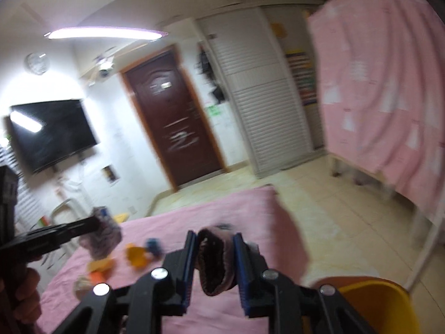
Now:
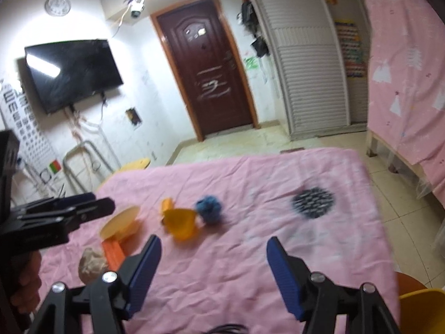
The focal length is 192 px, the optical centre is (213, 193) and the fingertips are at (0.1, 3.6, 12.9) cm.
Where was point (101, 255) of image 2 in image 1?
[90, 279]
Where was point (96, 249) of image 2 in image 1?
[86, 276]
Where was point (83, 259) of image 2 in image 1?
[77, 282]
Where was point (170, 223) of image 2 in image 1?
[129, 258]
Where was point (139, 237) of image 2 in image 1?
[114, 270]
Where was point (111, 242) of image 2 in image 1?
[95, 273]
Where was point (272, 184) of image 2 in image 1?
[197, 225]
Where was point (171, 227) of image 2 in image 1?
[130, 260]
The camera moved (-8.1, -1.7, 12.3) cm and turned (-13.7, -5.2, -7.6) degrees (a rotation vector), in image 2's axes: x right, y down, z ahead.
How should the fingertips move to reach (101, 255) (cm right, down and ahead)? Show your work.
Match in image 1: (90, 279)
Lens distortion: too large to triangulate
Depth ≈ 19.2 cm
Right of the camera ≈ -13.4 cm
Down from the camera ≈ 7.3 cm
Offset = (right, down, depth) − fingertips = (-13.4, 7.3, 19.2) − (0.1, 3.6, 12.9) = (-13.5, 3.7, 6.3) cm
Is that point where the fingertips would close? no
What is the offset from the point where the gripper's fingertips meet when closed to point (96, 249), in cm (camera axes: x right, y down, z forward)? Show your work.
Match in image 1: (86, 276)
Lens distortion: too large to triangulate
Depth ≈ 19.5 cm
Right of the camera ≈ -14.4 cm
Down from the camera ≈ 6.8 cm
Offset = (right, down, depth) − fingertips = (-14.4, 6.8, 19.5) − (0.1, 3.6, 12.9) = (-14.5, 3.2, 6.6) cm
Is that point where the fingertips would close? no
